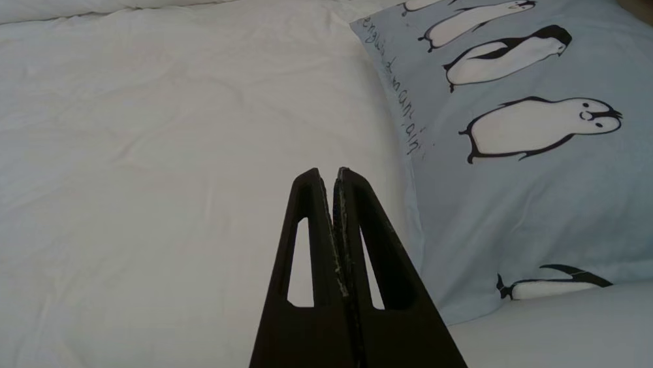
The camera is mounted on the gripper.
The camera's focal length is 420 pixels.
### checking depth order, the penguin pillow near (535, 158) or the point at (301, 19) nearer the camera?
the penguin pillow near (535, 158)

### Find the distance between the point at (488, 342) and the camera. Answer in mm.
about 378 millimetres

### Check whether the distance from the camera to the point at (153, 199) is below 800 millimetres.
yes

### Distance from camera: which is greater, the point at (40, 91) or the point at (27, 205)?
the point at (40, 91)

### What's the camera's distance to the point at (136, 146)? Answer in mm.
about 586 millimetres

### Tell me the distance from the viewpoint to the point at (459, 237). Answer in mm.
about 340 millimetres

